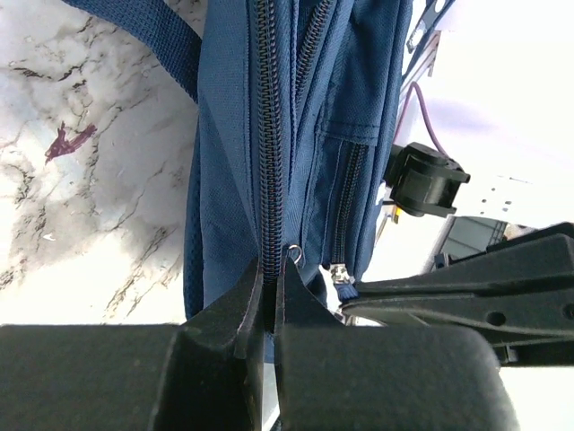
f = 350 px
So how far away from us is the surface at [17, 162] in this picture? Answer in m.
Looks like 0.155 m.
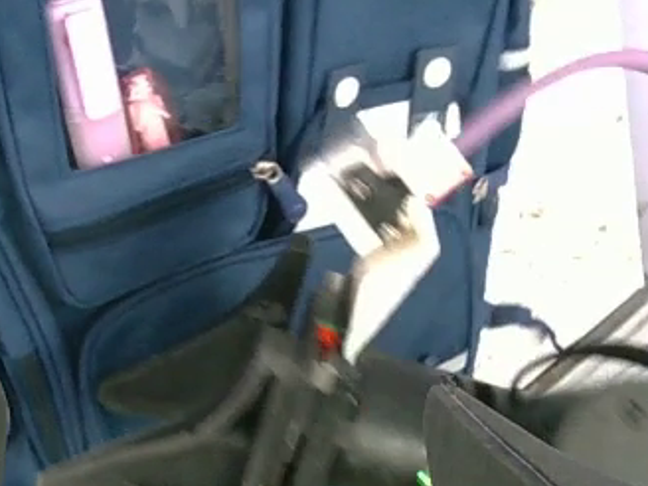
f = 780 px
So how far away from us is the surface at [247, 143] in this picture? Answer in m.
Looks like 0.355 m.
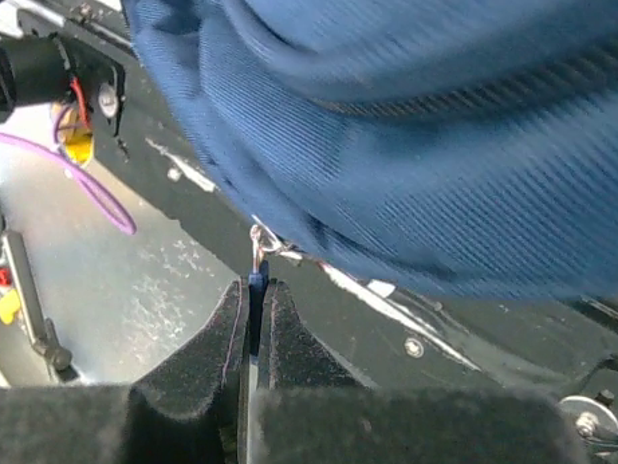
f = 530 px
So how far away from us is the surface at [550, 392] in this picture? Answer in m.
Looks like 0.276 m.
